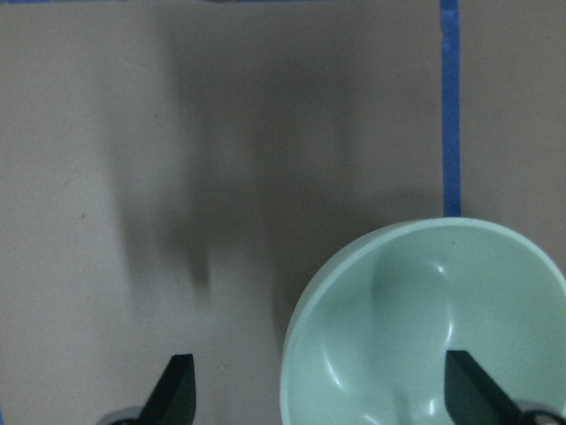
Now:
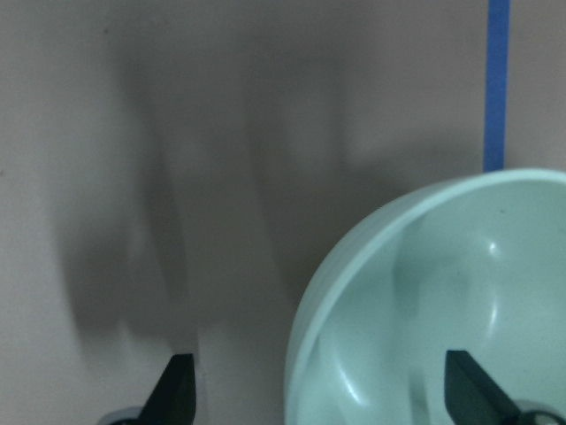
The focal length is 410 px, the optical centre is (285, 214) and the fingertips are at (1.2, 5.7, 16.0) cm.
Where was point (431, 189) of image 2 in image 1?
[401, 223]
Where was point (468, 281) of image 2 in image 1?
[432, 297]
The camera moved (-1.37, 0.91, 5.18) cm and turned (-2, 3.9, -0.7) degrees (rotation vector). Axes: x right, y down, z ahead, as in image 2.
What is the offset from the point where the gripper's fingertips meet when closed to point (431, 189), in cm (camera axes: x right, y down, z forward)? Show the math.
Match in image 1: (401, 223)
Lens distortion: small
With the camera's turn undone = (401, 223) rotated by (2, -3.9, 0.7) degrees = (371, 210)
Shift in x = 371 - 431 = -60 px
Pixels from centre = 371 - 285 = 86 px
Depth = (focal length * move right - pixels from centre * move ahead) / shift = (410 * (-1.37) - 86 * 5.18) / (-60) = (-561.7 - 445.48) / (-60) = -1007.18 / (-60) = 16.8 cm
Right of the camera = (x - centre x) * depth / focal length = (431 - 285) * 16.8 / 410 = 6.0 cm
Down from the camera = (y - centre y) * depth / focal length = (189 - 214) * 16.8 / 410 = -1.0 cm
From the fingertips = (right, down, depth) - fingertips = (6.0, -1.0, 16.8) - (1.2, 5.7, 16.0) = (4.8, -6.7, 0.8) cm
Would closing now pinch that exact spot? no
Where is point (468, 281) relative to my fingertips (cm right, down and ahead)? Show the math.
Match in image 1: (432, 297)
Lens distortion: small
With the camera's turn undone = (432, 297) rotated by (2, -3.9, 0.7) degrees = (399, 282)
Shift in x = 399 - 468 = -69 px
Pixels from centre = 399 - 285 = 114 px
Depth = (focal length * move right - pixels from centre * move ahead) / shift = (410 * (-1.37) - 114 * 5.18) / (-69) = (-561.7 - 590.52) / (-69) = -1152.22 / (-69) = 16.7 cm
Right of the camera = (x - centre x) * depth / focal length = (468 - 285) * 16.7 / 410 = 7.5 cm
Down from the camera = (y - centre y) * depth / focal length = (281 - 214) * 16.7 / 410 = 2.7 cm
From the fingertips = (right, down, depth) - fingertips = (7.5, 2.7, 16.7) - (1.2, 5.7, 16.0) = (6.3, -3.0, 0.7) cm
Would closing now pinch that exact spot? no
